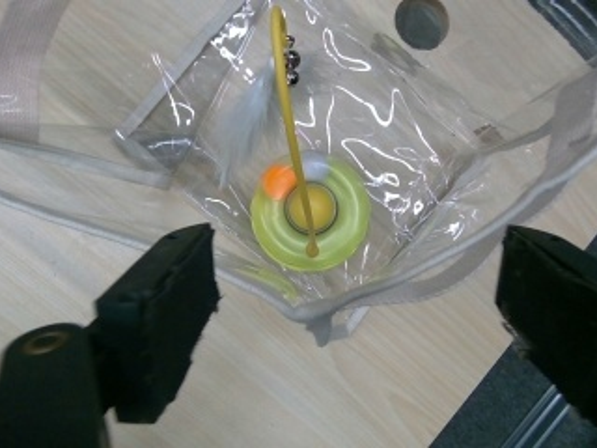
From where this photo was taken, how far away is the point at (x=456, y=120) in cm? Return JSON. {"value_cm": 34.6}
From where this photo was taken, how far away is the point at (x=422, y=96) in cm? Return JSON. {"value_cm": 34.4}
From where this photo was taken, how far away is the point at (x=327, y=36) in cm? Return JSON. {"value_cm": 33.9}
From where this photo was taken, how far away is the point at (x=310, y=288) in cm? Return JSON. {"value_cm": 34.0}
